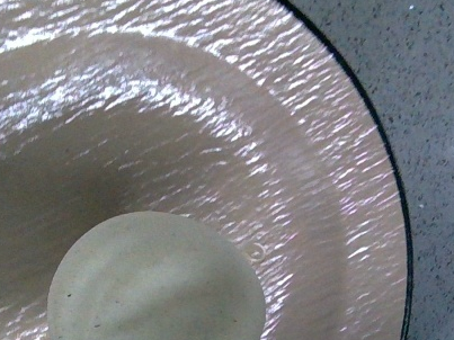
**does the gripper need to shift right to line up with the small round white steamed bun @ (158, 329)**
no

